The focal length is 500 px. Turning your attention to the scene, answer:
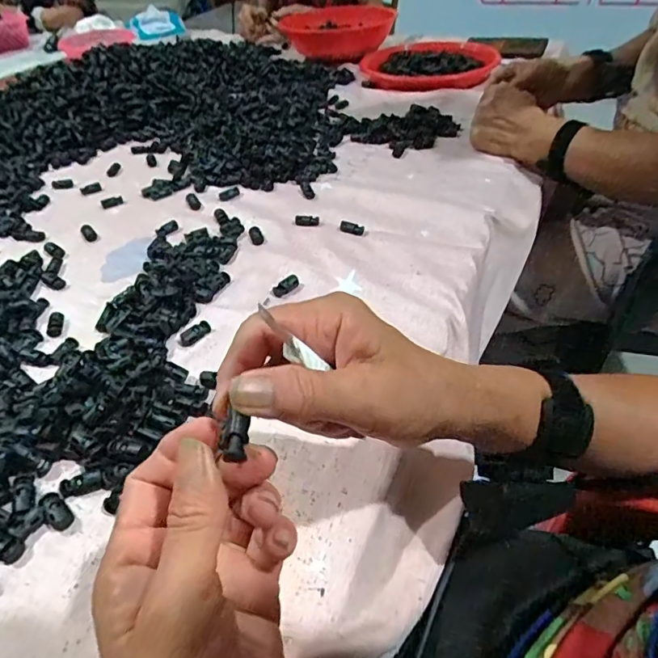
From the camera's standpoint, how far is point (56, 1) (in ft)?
4.387

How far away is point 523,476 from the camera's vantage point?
0.313 meters

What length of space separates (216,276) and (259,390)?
0.312 meters

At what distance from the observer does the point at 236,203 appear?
0.611 meters

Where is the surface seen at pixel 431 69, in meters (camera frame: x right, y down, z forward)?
(0.177, -0.451, 0.868)

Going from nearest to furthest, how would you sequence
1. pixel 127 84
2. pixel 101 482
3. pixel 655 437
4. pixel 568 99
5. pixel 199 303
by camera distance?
pixel 655 437 → pixel 101 482 → pixel 199 303 → pixel 568 99 → pixel 127 84

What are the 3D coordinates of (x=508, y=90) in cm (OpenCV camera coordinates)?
(23.5, -31.1, 65.5)

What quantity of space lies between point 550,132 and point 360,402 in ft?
1.762

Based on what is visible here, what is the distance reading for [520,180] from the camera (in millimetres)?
616

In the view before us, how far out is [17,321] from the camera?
0.460 meters

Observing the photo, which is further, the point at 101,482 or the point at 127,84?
the point at 127,84

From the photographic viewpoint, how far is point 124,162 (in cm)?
72.1

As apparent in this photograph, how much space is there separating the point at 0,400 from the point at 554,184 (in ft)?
2.096

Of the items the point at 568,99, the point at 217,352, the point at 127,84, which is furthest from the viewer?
the point at 127,84

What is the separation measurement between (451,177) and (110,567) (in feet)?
1.878

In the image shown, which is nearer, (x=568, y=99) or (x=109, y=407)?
(x=109, y=407)

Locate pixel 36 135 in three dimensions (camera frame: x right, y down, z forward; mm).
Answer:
(-442, -293, 757)

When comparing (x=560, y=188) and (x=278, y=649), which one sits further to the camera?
(x=560, y=188)

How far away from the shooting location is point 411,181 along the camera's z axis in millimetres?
626

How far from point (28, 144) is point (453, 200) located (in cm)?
63.1

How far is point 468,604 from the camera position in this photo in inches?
12.05

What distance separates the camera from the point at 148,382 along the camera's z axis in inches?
15.56

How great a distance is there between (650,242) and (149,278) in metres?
0.559
